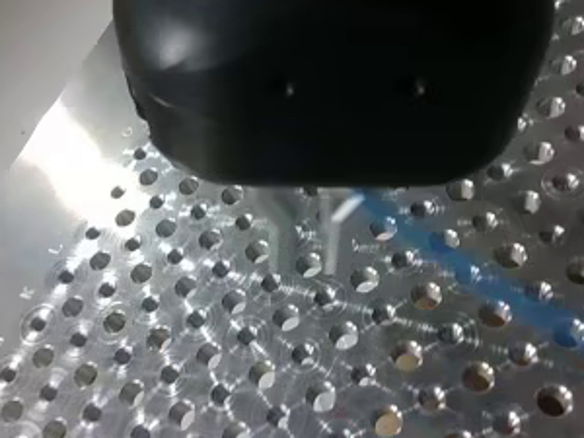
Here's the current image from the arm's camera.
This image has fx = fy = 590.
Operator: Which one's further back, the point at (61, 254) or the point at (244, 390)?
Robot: The farther one is the point at (61, 254).
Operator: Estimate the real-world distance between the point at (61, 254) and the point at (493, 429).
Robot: Close to 16.7cm.
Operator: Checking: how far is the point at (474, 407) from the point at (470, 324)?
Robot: 2.5cm
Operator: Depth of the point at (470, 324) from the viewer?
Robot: Its depth is about 17.9cm.
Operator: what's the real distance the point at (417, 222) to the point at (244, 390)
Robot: 7.9cm
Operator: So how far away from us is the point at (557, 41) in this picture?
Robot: Its depth is about 22.5cm.
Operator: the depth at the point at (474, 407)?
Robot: I'd estimate 16.6cm.
